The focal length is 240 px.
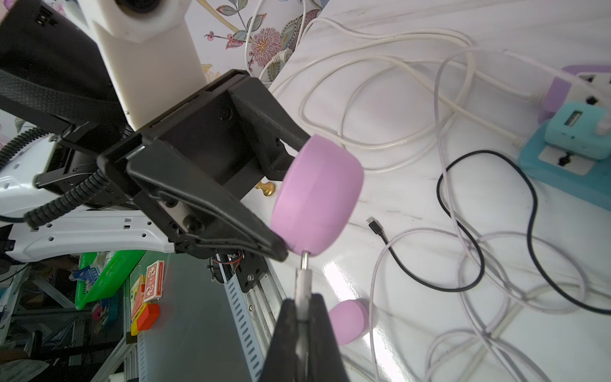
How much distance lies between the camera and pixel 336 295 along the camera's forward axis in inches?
13.96

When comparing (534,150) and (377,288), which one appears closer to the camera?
(534,150)

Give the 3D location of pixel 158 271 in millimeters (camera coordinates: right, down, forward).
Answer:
(-414, 209, 657)

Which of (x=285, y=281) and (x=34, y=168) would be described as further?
(x=285, y=281)

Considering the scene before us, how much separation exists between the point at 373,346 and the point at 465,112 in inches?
11.71

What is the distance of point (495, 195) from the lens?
27.6 cm

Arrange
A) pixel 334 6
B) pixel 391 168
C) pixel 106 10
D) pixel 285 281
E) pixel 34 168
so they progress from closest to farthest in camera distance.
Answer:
pixel 106 10
pixel 34 168
pixel 391 168
pixel 285 281
pixel 334 6

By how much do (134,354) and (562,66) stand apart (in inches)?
39.49

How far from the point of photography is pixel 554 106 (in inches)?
9.58

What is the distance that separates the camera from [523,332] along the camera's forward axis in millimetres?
240

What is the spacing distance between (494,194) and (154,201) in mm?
328

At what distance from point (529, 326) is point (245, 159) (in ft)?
0.971

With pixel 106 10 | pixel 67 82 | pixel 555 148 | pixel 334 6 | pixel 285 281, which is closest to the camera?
pixel 106 10

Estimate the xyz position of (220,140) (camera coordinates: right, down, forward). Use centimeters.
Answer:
(-5.1, -2.8, 13.9)

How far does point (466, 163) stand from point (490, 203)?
0.051m

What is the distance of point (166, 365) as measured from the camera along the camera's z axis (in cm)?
55.5

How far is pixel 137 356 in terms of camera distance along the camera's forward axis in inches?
25.06

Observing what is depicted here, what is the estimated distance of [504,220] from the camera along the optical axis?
0.267m

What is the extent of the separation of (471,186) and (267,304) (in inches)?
13.97

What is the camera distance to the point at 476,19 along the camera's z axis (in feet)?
1.098

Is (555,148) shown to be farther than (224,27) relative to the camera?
No

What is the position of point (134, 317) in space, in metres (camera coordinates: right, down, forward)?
(-0.485, 0.334, 0.663)

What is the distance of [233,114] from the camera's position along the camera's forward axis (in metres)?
0.139
